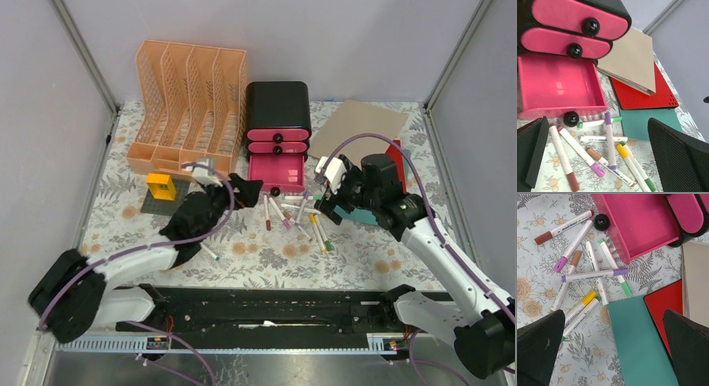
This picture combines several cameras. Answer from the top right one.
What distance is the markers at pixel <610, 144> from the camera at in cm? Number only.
34.9
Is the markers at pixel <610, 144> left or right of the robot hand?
right
